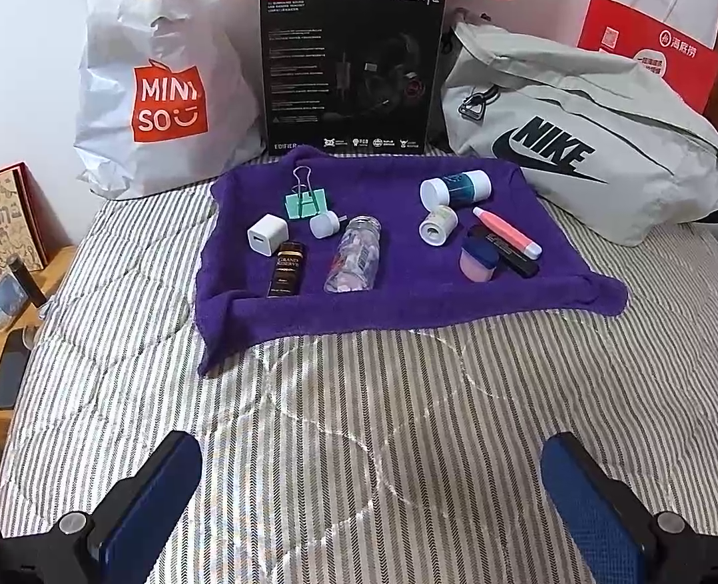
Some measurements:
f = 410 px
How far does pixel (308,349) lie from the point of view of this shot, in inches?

Its depth is about 12.6 inches.

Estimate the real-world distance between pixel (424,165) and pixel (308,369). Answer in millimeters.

Best guess: 277 millimeters.

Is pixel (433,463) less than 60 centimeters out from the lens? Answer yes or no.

Yes.

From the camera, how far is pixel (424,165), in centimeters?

Roughly 45.2 centimeters from the viewpoint.

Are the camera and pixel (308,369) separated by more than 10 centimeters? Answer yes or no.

Yes.

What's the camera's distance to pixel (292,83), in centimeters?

Approximately 44.3 centimeters.

